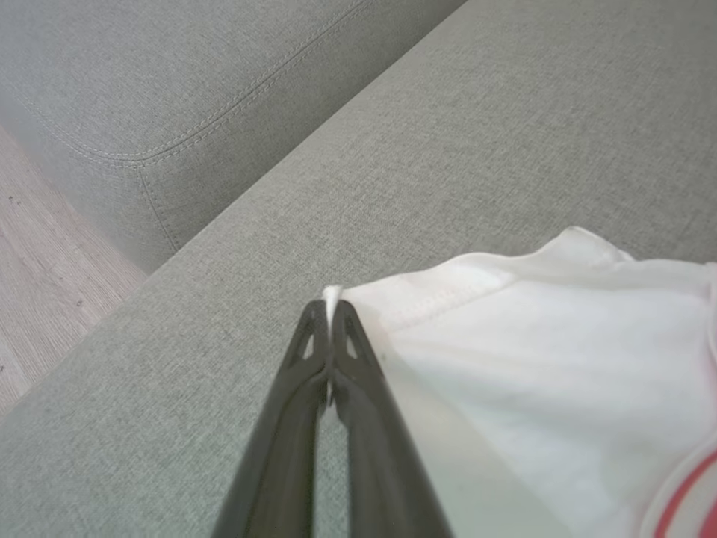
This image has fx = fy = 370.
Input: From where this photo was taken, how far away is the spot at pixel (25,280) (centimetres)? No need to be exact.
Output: 61 centimeters.
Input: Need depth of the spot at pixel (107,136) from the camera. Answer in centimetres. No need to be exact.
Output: Its depth is about 27 centimeters.
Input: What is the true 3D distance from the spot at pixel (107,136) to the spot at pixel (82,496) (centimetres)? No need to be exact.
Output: 26 centimeters
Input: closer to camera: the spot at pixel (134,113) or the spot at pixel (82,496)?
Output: Going with the spot at pixel (82,496).
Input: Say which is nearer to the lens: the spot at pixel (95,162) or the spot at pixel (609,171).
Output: Pretty sure it's the spot at pixel (609,171).
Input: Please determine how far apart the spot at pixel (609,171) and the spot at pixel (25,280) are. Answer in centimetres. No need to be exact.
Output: About 85 centimeters apart.
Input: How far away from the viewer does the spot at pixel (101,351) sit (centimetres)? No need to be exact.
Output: It's roughly 16 centimeters from the lens.
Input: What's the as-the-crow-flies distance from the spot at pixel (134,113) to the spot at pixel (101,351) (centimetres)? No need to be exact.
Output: 20 centimeters
